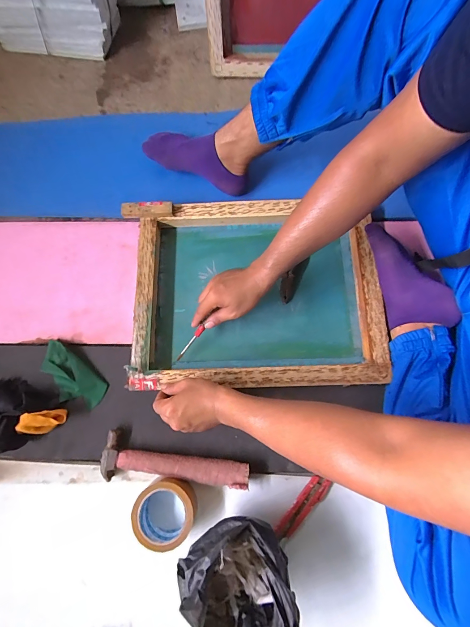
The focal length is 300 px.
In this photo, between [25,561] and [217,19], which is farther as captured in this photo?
[217,19]

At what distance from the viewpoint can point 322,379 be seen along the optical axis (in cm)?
54.2

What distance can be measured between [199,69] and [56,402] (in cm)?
80.8

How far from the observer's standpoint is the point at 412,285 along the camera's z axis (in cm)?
54.0

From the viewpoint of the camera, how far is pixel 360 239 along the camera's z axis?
595 mm

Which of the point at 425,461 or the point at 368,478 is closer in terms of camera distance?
the point at 425,461

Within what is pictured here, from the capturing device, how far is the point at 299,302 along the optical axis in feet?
1.996

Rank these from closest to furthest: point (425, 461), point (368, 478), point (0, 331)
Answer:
point (425, 461) → point (368, 478) → point (0, 331)

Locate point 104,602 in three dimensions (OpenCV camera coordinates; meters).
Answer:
(-0.216, 0.479, 0.501)

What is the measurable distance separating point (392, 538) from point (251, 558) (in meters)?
0.213

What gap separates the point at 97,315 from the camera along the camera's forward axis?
0.624m

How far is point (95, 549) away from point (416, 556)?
506mm

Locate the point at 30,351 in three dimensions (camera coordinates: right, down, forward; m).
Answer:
(-0.409, 0.077, 0.605)

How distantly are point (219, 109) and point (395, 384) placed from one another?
2.312 ft

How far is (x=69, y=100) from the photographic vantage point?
29.99 inches

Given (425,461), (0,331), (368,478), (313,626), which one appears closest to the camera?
(425,461)

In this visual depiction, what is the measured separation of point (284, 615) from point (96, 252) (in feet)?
2.244

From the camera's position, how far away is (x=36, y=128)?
2.281 ft

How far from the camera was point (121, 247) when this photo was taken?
0.650m

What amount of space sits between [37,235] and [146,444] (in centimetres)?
49.7

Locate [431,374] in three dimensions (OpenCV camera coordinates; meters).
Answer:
(0.317, 0.099, 0.489)

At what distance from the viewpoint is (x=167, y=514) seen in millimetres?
541

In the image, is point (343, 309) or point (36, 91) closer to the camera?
point (343, 309)
